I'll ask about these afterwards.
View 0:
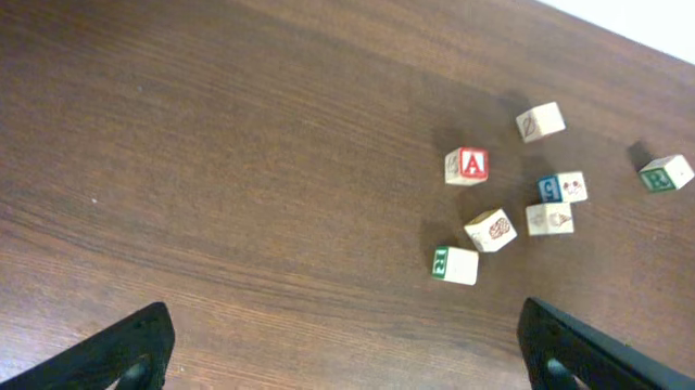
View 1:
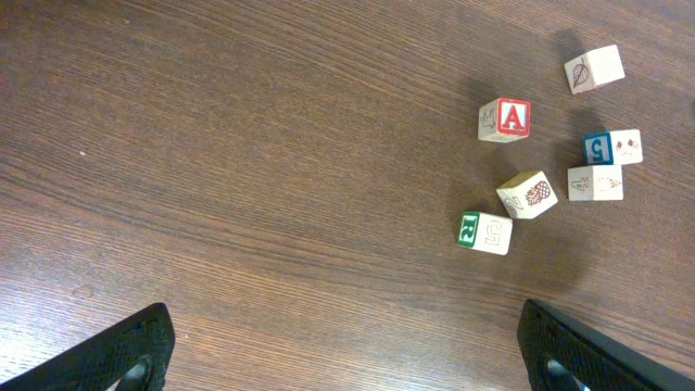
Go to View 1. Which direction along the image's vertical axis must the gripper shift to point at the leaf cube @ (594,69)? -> Up.
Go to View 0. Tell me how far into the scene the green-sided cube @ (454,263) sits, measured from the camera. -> 0.321 m.
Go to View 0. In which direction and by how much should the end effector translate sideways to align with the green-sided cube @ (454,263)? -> Right by 0.097 m.
